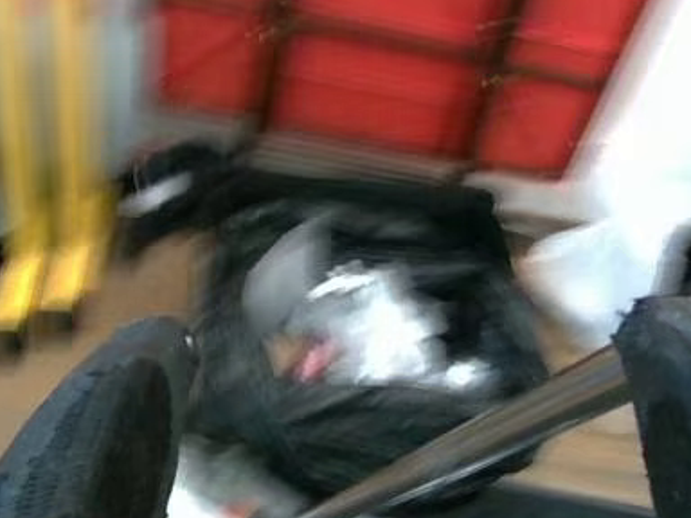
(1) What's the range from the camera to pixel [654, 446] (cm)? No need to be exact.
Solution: Close to 9 cm.
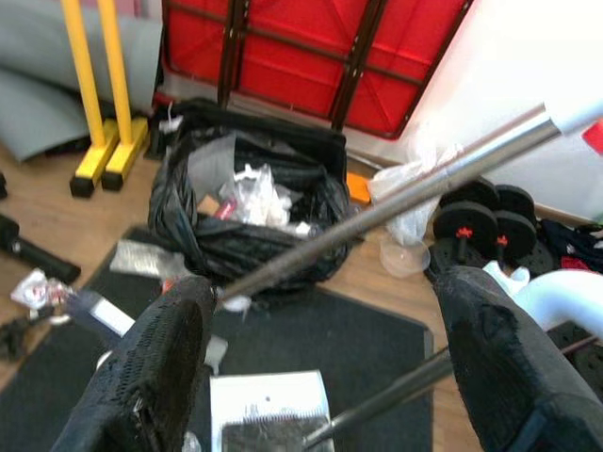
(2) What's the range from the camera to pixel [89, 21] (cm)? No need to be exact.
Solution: Close to 98 cm.
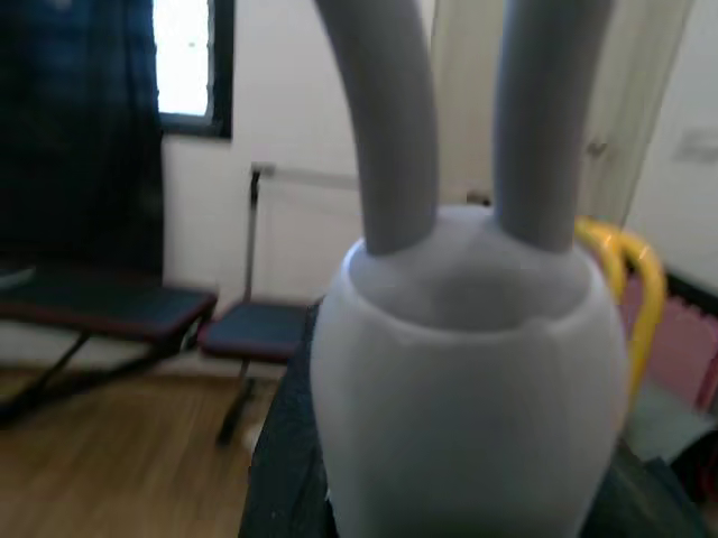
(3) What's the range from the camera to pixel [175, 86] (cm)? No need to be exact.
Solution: Close to 119 cm.
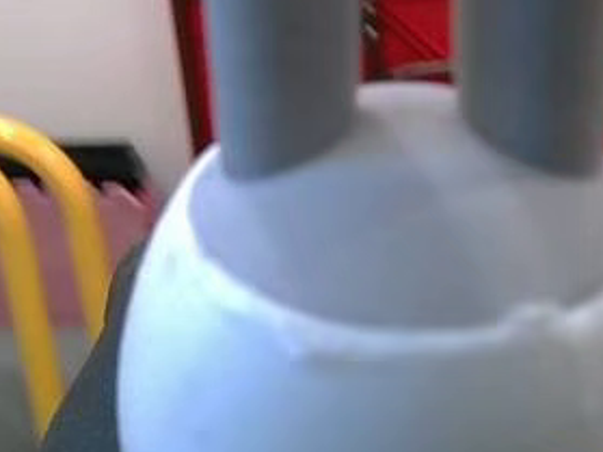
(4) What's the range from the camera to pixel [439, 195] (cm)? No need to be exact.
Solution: Close to 6 cm.
